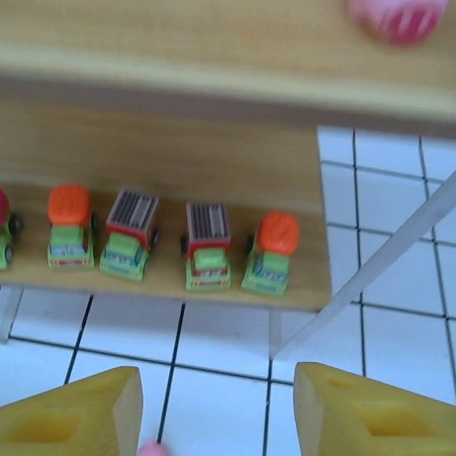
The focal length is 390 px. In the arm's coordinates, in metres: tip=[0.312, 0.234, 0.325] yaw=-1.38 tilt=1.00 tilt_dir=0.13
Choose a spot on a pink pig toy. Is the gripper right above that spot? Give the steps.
Pink pig toy: pixel (403, 22)
Spot straight below the gripper: (190, 450)
Error right in the image ≈ 0.060 m
Error up in the image ≈ 0.104 m
Image right, in the arm's axes = (cos(yaw), sin(yaw)) = (cos(-1.38), sin(-1.38)) = (0.190, -0.982)
Image up, in the arm's axes = (-sin(yaw), cos(yaw)) = (0.982, 0.190)
Move = error right × image right + error up × image up = 0.060 × (0.190, -0.982) + 0.104 × (0.982, 0.190) = (0.114, -0.039) m
New position = tip + move = (0.312, 0.234) + (0.114, -0.039) = (0.426, 0.195) m
Distance to move = √(0.114² + (-0.039)²) = 0.120 m
Lined up (within 0.02 m)? 0.120 ≥ 0.02, so no
